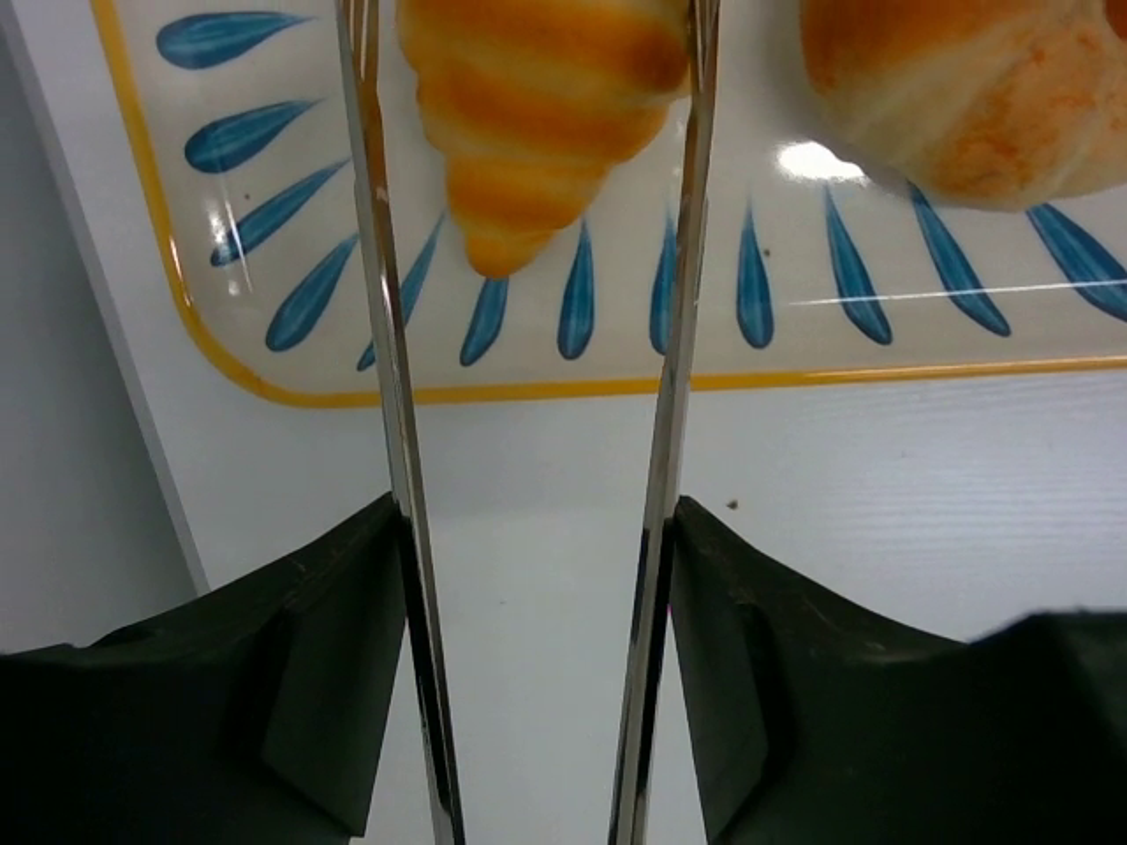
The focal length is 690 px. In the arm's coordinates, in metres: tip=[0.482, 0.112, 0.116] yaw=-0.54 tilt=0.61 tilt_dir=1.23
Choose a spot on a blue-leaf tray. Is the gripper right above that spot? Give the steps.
Blue-leaf tray: pixel (527, 386)
Where the gripper would land: (589, 401)
Error right in the image ≈ -0.022 m
Error up in the image ≈ 0.007 m
Image right, in the arm's axes = (cos(yaw), sin(yaw)) = (cos(-0.54), sin(-0.54)) = (0.858, -0.514)
Image up, in the arm's axes = (-sin(yaw), cos(yaw)) = (0.514, 0.858)
Move = error right × image right + error up × image up = -0.022 × (0.858, -0.514) + 0.007 × (0.514, 0.858) = (-0.015, 0.017) m
Target = tip + move = (0.482, 0.112) + (-0.015, 0.017) = (0.467, 0.129) m
Length of the move = √((-0.015)² + 0.017²) = 0.023 m
Lined up (within 0.02 m)? 0.023 ≥ 0.02, so no
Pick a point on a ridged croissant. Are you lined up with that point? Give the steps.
Ridged croissant: pixel (527, 143)
Where the gripper would land: (589, 401)
Error right in the image ≈ -0.013 m
Error up in the image ≈ 0.082 m
Image right, in the arm's axes = (cos(yaw), sin(yaw)) = (cos(-0.54), sin(-0.54)) = (0.858, -0.514)
Image up, in the arm's axes = (-sin(yaw), cos(yaw)) = (0.514, 0.858)
Move = error right × image right + error up × image up = -0.013 × (0.858, -0.514) + 0.082 × (0.514, 0.858) = (0.031, 0.077) m
Target = tip + move = (0.482, 0.112) + (0.031, 0.077) = (0.513, 0.189) m
Length of the move = √(0.031² + 0.077²) = 0.083 m
Lined up (within 0.02 m)? 0.083 ≥ 0.02, so no
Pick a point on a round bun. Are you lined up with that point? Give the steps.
Round bun: pixel (987, 95)
Where the gripper would land: (589, 401)
Error right in the image ≈ 0.099 m
Error up in the image ≈ 0.088 m
Image right, in the arm's axes = (cos(yaw), sin(yaw)) = (cos(-0.54), sin(-0.54)) = (0.858, -0.514)
Image up, in the arm's axes = (-sin(yaw), cos(yaw)) = (0.514, 0.858)
Move = error right × image right + error up × image up = 0.099 × (0.858, -0.514) + 0.088 × (0.514, 0.858) = (0.130, 0.025) m
Target = tip + move = (0.482, 0.112) + (0.130, 0.025) = (0.612, 0.137) m
Length of the move = √(0.130² + 0.025²) = 0.132 m
Lined up (within 0.02 m)? 0.132 ≥ 0.02, so no
